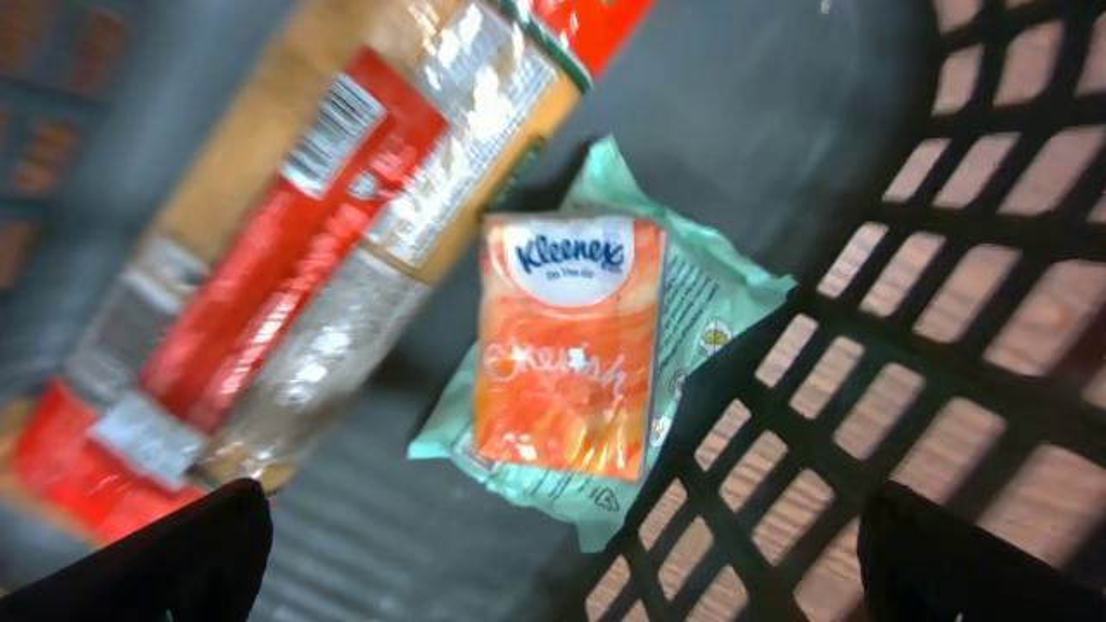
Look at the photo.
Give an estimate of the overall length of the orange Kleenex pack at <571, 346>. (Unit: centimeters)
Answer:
7.4 centimeters.
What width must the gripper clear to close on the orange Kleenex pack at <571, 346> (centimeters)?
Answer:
5.1 centimeters.
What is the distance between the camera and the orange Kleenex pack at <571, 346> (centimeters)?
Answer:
16.0 centimeters.
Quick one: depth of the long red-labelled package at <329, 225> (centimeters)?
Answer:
15.8 centimeters.
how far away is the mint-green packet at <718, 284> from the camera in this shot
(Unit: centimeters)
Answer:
18.3 centimeters.
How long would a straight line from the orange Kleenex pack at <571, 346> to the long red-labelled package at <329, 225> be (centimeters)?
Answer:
7.7 centimeters.
